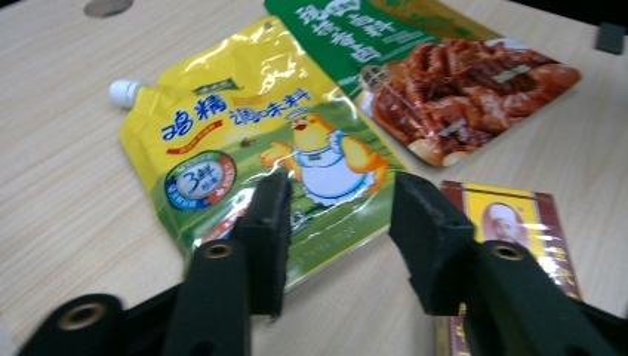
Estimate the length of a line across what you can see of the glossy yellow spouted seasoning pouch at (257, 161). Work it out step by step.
Physical span: about 14.3 cm
Edges: (160, 219), (352, 105)
Span in the image = sqrt((352 - 160)^2 + (219 - 105)^2) = 223 px
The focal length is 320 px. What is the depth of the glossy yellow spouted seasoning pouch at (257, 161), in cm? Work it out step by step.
Distance = focal length * physical span / span in the image = 320 * 14.3 / 223 = 20.5 cm
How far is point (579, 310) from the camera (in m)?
0.052
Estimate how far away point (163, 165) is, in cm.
19.3
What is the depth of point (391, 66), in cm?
25.1
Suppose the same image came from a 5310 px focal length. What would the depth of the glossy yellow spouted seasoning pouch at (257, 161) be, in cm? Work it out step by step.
Distance = focal length * physical span / span in the image = 5310 * 14.3 / 223 = 340.5 cm
